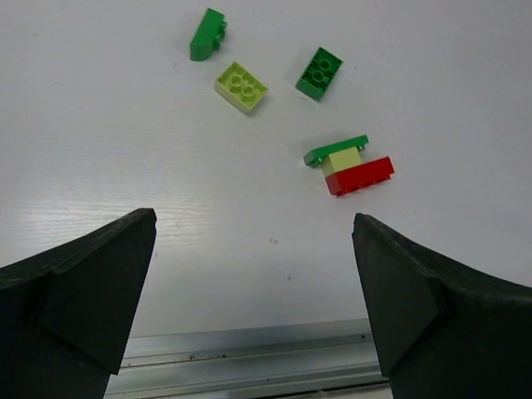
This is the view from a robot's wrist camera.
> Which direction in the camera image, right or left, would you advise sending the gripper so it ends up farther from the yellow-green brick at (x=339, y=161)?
left
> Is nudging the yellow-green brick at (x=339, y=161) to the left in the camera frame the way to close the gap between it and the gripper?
yes
